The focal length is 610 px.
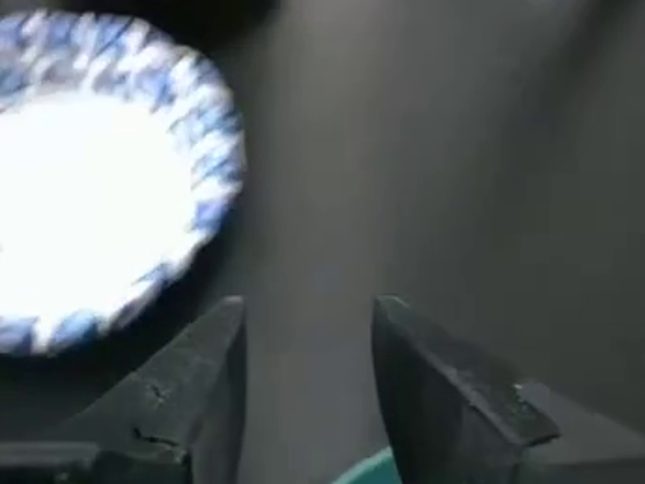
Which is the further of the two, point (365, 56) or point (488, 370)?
point (365, 56)

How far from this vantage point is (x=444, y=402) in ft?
0.25

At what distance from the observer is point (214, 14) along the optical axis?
380 mm

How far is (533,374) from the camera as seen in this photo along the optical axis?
299mm

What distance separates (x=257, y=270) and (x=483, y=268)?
0.381ft

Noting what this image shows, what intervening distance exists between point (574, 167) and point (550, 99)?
0.05m

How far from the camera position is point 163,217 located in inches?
11.58

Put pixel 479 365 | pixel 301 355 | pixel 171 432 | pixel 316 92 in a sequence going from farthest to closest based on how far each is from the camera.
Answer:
pixel 316 92
pixel 301 355
pixel 479 365
pixel 171 432

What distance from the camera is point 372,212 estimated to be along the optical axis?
327 mm

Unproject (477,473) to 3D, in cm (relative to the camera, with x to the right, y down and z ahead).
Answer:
(1.7, 2.5, 7.0)

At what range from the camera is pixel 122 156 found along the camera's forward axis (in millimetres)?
311

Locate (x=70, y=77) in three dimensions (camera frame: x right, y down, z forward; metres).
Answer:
(-0.138, -0.090, 0.315)

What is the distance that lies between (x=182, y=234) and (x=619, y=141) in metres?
0.27

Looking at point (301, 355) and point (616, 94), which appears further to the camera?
point (616, 94)

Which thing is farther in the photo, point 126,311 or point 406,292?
point 406,292

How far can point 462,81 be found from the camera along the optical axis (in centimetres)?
38.2

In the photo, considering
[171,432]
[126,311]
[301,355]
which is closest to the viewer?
[171,432]

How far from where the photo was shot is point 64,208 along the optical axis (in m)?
0.29

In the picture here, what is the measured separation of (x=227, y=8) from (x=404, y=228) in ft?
0.62

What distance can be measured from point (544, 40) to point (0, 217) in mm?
352

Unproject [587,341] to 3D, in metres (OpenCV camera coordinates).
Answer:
(0.128, 0.048, 0.311)

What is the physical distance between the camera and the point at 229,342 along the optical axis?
0.277 ft

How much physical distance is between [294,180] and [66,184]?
0.396ft
